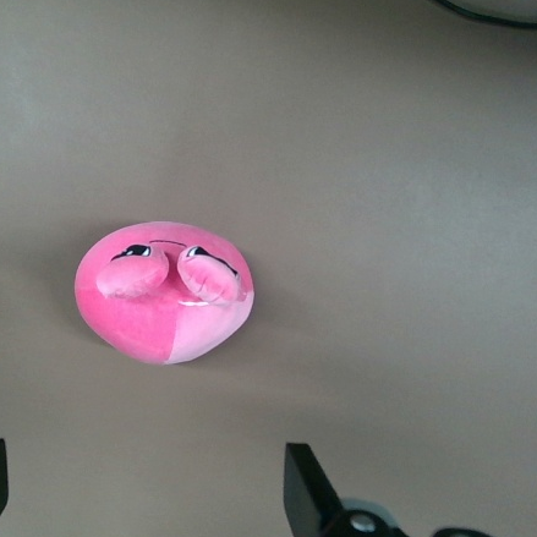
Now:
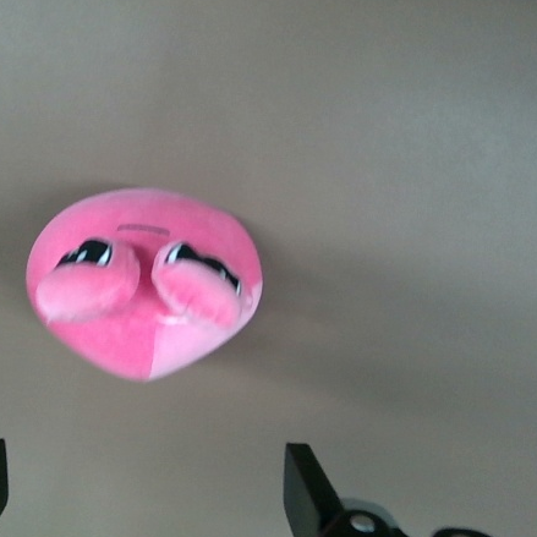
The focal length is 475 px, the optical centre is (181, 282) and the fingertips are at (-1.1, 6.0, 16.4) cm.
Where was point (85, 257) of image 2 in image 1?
[132, 253]
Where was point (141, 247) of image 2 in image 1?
[167, 252]
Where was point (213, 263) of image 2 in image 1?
[219, 260]
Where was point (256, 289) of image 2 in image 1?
[249, 294]
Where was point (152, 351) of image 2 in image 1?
[174, 329]
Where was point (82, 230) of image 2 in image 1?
[125, 242]
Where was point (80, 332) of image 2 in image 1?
[119, 319]
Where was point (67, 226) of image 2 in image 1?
[112, 243]
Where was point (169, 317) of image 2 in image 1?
[187, 302]
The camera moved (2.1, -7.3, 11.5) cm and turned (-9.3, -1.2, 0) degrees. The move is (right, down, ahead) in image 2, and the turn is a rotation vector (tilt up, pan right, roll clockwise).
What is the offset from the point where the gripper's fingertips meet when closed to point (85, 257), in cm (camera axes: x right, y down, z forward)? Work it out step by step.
In image 1: (132, 253)
Lens distortion: small
With the camera's turn undone = (132, 253) rotated by (9.3, 1.2, 0) degrees = (141, 174)
Shift in y = 174 - 257 = -83 px
Pixels from centre = 174 - 282 = -108 px
Depth = (focal length * move down - pixels from centre * move ahead) / shift = (475 * (-7.3) - (-108) * 11.5) / (-83) = (-3467.5 - (-1242)) / (-83) = -2225.5 / (-83) = 26.8 cm
Right of the camera = (x - centre x) * depth / focal length = (85 - 181) * 26.8 / 475 = -5.4 cm
Down from the camera = (y - centre y) * depth / focal length = (257 - 282) * 26.8 / 475 = -1.4 cm
Offset = (right, down, depth) - fingertips = (-5.4, -1.4, 26.8) - (-1.1, 6.0, 16.4) = (-4.3, -7.4, 10.4) cm
Between the fingers? no
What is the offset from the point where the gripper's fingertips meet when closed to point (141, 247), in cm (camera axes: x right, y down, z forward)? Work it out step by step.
In image 1: (167, 252)
Lens distortion: small
With the camera's turn undone = (167, 252) rotated by (9.3, 1.2, 0) degrees = (177, 173)
Shift in y = 173 - 247 = -74 px
Pixels from centre = 173 - 282 = -109 px
Depth = (focal length * move down - pixels from centre * move ahead) / shift = (475 * (-7.3) - (-109) * 11.5) / (-74) = (-3467.5 - (-1253.5)) / (-74) = -2214 / (-74) = 29.9 cm
Right of the camera = (x - centre x) * depth / focal length = (141 - 181) * 29.9 / 475 = -2.5 cm
Down from the camera = (y - centre y) * depth / focal length = (247 - 282) * 29.9 / 475 = -2.2 cm
Offset = (right, down, depth) - fingertips = (-2.5, -2.2, 29.9) - (-1.1, 6.0, 16.4) = (-1.4, -8.2, 13.5) cm
Between the fingers? no
